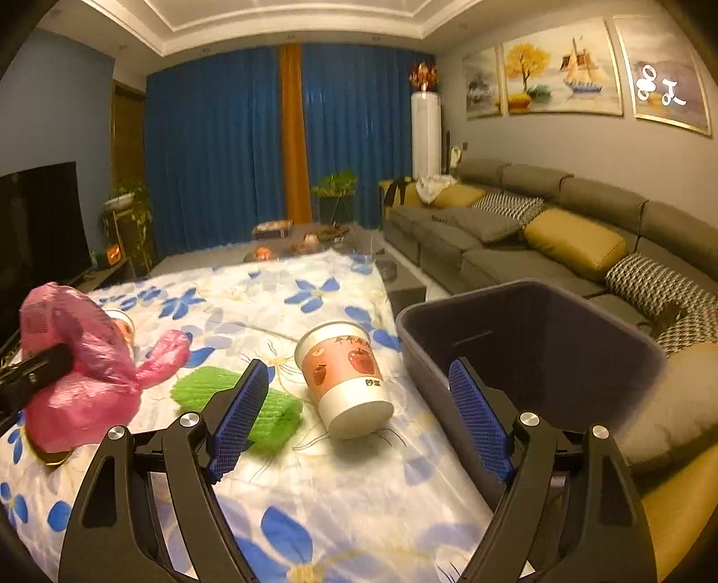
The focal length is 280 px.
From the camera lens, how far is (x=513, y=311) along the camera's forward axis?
0.32 m

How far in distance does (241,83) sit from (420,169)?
2.36m

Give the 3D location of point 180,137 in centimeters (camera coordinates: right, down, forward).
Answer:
(-202.4, -179.8, 233.2)

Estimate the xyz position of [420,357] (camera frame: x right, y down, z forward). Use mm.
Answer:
(50, 50, 211)

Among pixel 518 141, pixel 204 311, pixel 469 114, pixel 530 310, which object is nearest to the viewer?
pixel 530 310

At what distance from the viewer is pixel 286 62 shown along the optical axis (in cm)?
227.0

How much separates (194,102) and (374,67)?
7.061 feet

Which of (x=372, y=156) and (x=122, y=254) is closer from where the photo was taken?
(x=122, y=254)

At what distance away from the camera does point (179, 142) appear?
92.72 inches

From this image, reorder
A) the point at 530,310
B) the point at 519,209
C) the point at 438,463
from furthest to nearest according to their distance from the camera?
the point at 519,209 → the point at 530,310 → the point at 438,463

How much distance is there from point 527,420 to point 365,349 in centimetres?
16.2

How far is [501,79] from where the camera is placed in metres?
1.73

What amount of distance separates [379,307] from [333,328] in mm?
173

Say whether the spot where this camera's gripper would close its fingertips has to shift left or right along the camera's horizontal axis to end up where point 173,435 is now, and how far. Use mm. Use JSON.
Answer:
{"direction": "left", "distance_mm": 55}

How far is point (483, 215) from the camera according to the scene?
5.462 ft

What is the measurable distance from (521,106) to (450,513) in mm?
2669

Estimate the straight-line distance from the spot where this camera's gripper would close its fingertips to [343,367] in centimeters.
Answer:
7.3

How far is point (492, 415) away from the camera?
0.07m

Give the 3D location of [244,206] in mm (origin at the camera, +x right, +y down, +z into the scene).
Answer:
(-1291, -998, 2893)

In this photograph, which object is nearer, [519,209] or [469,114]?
[519,209]

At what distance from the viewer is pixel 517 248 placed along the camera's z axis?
57.60 inches

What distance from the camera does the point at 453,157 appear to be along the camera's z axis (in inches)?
111.98

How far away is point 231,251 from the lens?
9.196 feet

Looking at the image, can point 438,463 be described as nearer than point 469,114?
Yes

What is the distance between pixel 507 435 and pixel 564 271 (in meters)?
1.51

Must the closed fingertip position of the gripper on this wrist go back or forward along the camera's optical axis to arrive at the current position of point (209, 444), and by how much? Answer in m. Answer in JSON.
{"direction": "back", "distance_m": 0.064}

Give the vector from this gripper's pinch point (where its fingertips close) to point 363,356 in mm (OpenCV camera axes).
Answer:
(4, 13, 83)
